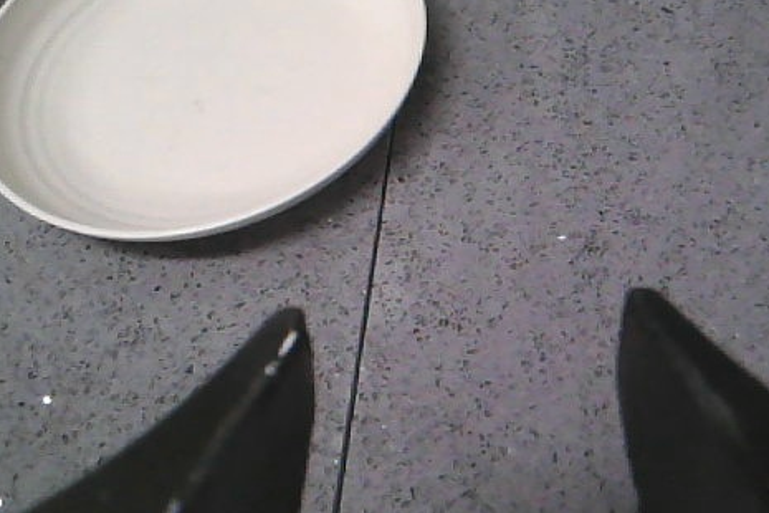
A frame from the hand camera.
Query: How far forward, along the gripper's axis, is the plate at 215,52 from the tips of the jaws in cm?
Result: about 27.4 cm
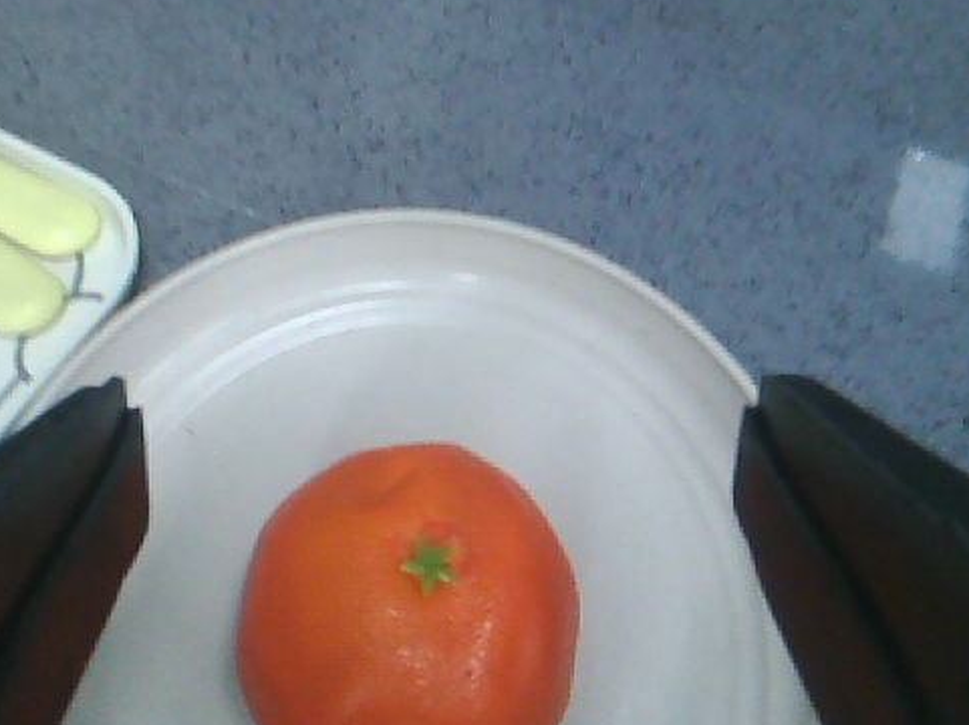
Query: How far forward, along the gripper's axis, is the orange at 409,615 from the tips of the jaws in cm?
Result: about 5.2 cm
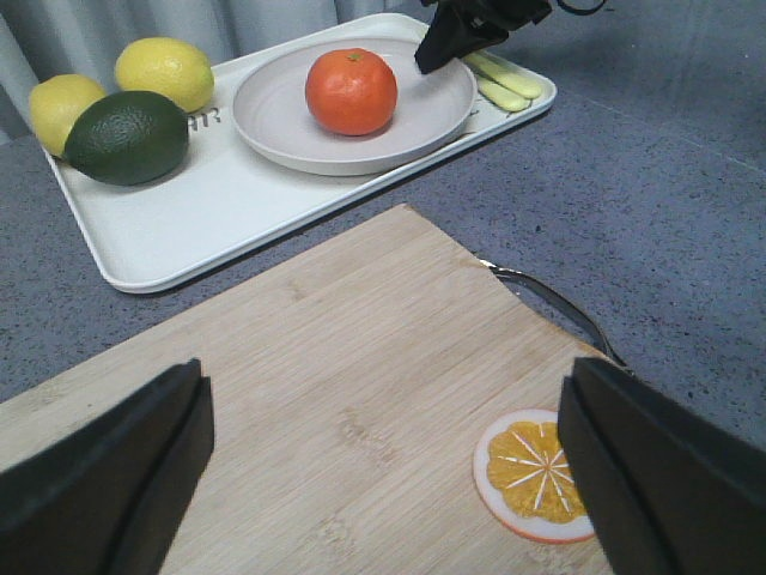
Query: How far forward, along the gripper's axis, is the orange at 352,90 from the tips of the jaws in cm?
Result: about 35.1 cm
